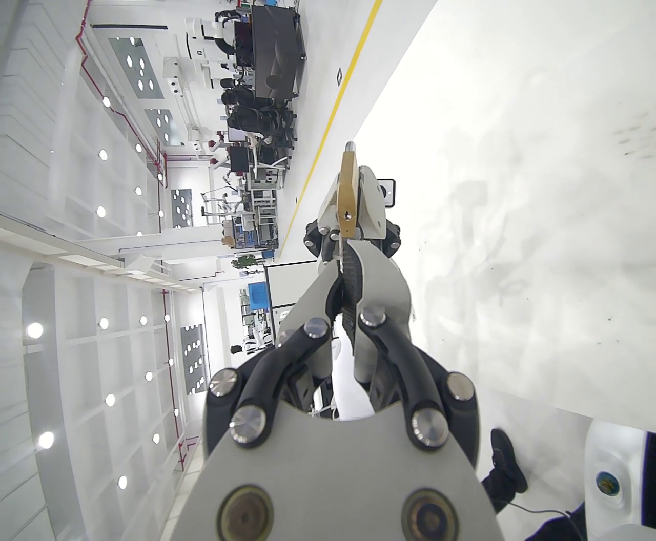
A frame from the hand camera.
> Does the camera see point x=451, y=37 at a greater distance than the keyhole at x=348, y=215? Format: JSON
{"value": true}
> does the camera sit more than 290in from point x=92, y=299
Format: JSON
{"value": false}
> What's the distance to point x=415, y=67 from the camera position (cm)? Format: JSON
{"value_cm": 42.3}
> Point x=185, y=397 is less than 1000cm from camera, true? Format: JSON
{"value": true}
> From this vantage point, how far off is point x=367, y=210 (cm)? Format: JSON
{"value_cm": 17.7}
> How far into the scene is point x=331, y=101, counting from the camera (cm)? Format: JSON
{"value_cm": 258.5}
